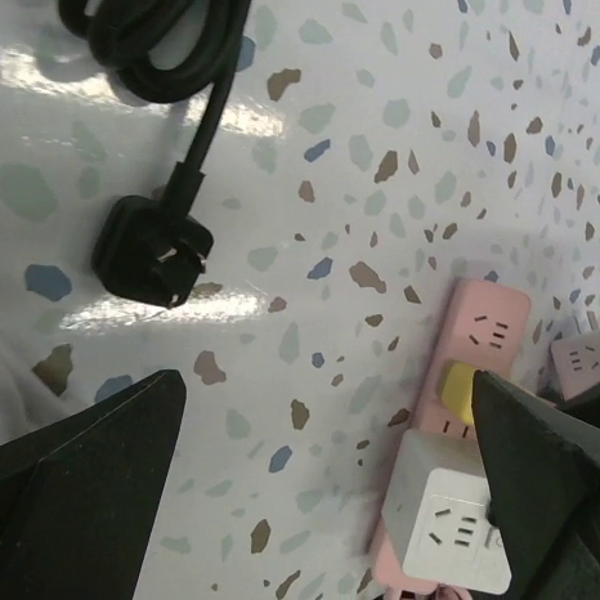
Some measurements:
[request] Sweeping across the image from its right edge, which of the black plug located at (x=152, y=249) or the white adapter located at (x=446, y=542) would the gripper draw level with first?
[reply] The white adapter
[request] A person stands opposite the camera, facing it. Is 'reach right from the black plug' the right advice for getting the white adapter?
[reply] No
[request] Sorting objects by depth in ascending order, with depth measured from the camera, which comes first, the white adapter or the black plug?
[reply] The black plug
